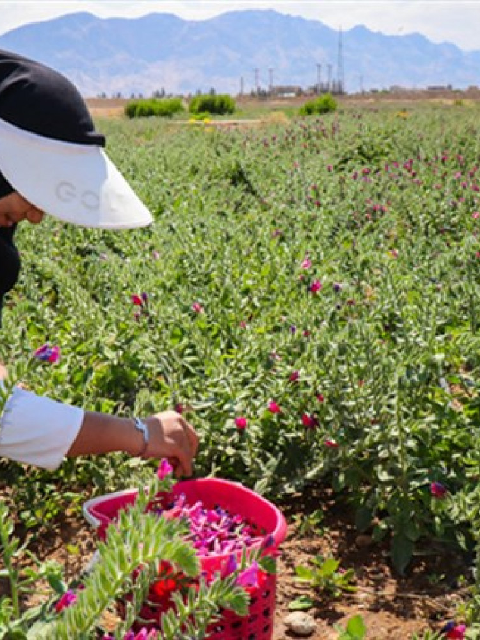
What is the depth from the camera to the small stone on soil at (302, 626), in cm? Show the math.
Edge pixels: (283, 624), (316, 624)
Real span parallel to the image plane ≈ 7.7 cm
Span in pixels = 316 − 283 = 33 px
Focal length ≈ 880 px
Depth = focal length × real span / span in pixels = 880 × 7.7 / 33 = 205.3 cm
